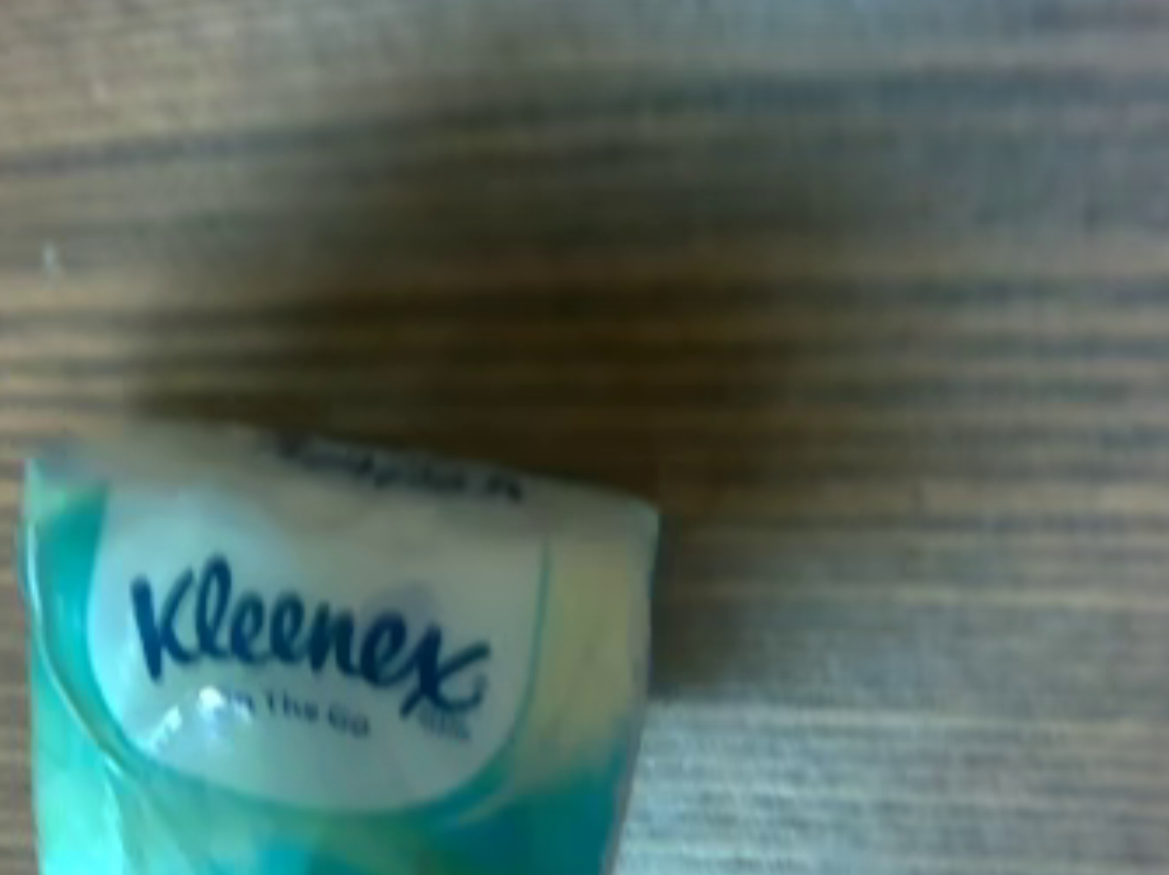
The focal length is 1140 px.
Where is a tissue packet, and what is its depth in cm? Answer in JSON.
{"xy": [337, 617], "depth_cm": 8.8}
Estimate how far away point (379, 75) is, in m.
0.100
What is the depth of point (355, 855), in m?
0.090
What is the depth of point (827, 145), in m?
0.096
